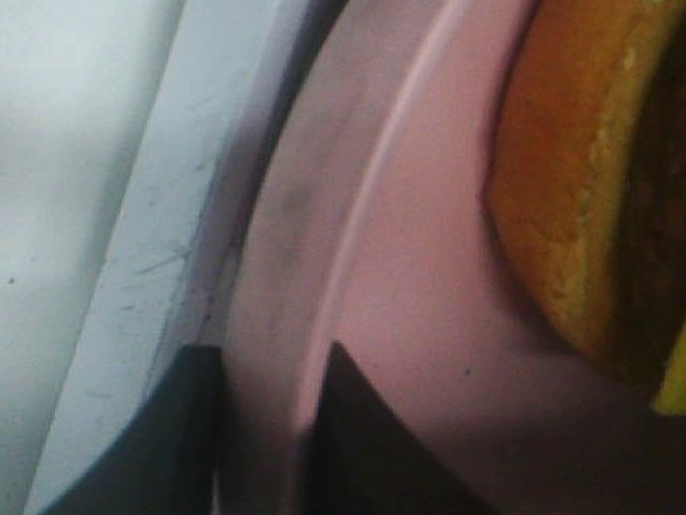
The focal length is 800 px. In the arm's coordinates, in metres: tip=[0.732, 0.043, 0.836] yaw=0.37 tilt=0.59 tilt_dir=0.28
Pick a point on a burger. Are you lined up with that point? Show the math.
Burger: at (633, 178)
Where the gripper would land: (48, 203)
Offset right in the image: about 0.068 m
Offset up in the image: about 0.025 m
Image right, in the arm's axes = (cos(yaw), sin(yaw)) = (cos(0.37), sin(0.37)) = (0.932, 0.362)
Image up, in the arm's axes = (-sin(yaw), cos(yaw)) = (-0.362, 0.932)
Move = offset right * image right + offset up * image up = 0.068 * (0.932, 0.362) + 0.025 * (-0.362, 0.932) = (0.054, 0.048) m
Target = tip + move = (0.732, 0.043) + (0.054, 0.048) = (0.786, 0.091) m
Distance to move = sqrt(0.054^2 + 0.048^2) = 0.072 m
Lined up (within 0.02 m)? 0.072 >= 0.02, so no
